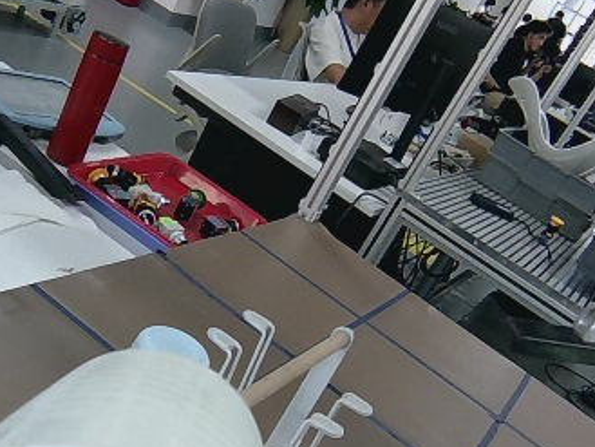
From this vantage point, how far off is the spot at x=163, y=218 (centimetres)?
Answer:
134.3
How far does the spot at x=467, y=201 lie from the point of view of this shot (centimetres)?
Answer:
229.4
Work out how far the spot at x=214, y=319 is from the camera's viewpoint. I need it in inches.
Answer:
40.1
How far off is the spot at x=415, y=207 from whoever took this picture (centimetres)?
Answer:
204.2
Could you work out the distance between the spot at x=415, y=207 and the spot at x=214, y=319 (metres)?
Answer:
1.102
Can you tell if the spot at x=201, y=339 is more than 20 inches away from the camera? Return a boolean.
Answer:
true
